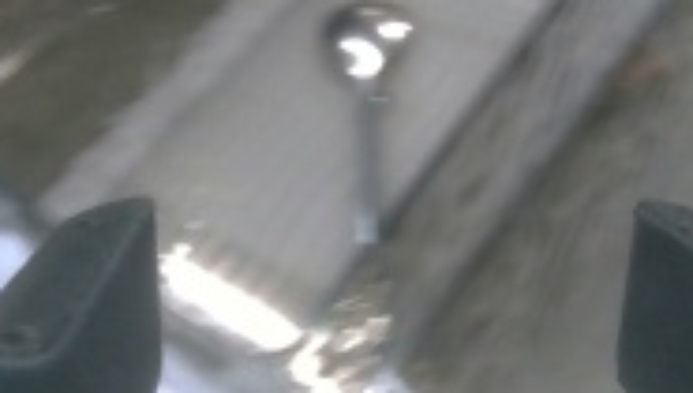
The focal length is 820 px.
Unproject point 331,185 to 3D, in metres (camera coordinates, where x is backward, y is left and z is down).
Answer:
(-0.306, 0.006, -0.004)

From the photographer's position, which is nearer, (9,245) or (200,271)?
(200,271)

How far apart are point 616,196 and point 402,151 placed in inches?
3.16

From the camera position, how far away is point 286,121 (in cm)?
33.0

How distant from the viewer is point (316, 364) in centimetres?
19.7

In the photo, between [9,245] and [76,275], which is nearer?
[76,275]

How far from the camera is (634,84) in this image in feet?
0.762

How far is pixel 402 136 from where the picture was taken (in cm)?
31.4

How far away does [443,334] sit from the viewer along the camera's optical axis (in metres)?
0.185

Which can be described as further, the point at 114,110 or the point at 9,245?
the point at 114,110

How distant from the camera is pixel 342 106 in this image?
330mm

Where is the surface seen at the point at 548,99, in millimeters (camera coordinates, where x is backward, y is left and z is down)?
(-256, -63, -30)

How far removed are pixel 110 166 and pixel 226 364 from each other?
139mm

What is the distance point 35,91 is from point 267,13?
0.375 ft

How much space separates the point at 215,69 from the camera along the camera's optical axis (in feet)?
1.175

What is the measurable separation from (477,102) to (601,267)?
3.17 inches

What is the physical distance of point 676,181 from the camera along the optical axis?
277 mm

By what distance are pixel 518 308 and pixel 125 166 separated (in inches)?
6.68

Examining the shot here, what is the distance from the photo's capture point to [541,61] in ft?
0.783

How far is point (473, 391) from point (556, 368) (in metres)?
0.025

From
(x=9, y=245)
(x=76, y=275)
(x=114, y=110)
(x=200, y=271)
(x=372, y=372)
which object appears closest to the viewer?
(x=76, y=275)

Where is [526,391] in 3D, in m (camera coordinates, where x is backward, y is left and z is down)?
(-0.243, -0.053, 0.058)

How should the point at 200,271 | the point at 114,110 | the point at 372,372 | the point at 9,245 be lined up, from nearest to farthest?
the point at 372,372 → the point at 200,271 → the point at 9,245 → the point at 114,110
